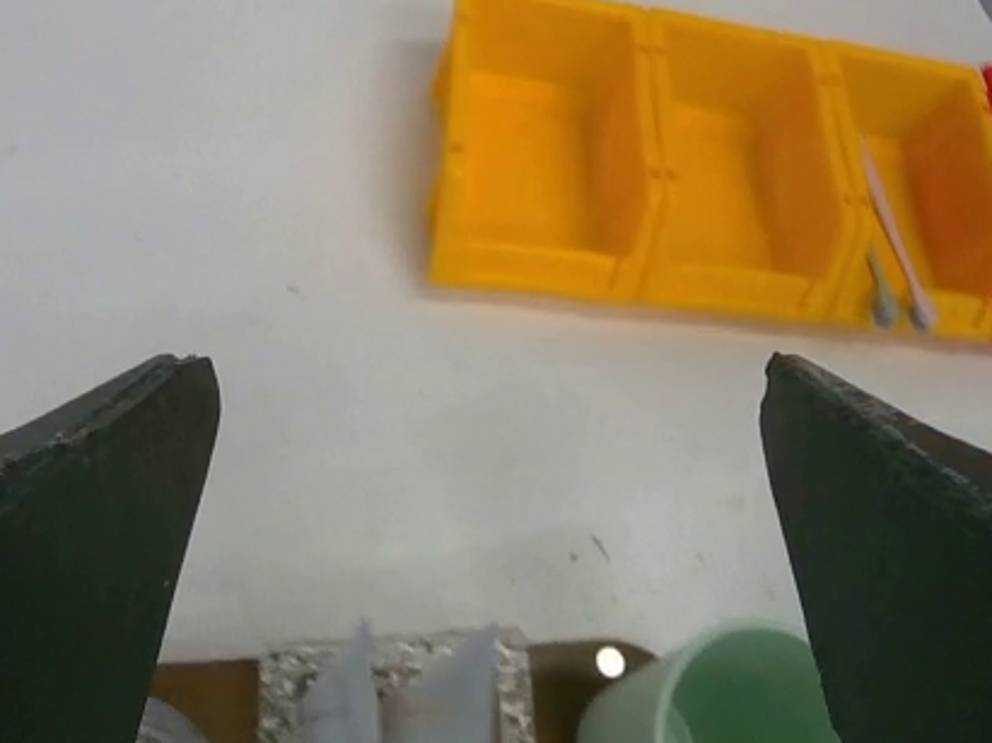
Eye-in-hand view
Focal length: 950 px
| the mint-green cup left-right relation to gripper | Right |
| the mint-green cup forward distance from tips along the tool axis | 2.5cm |
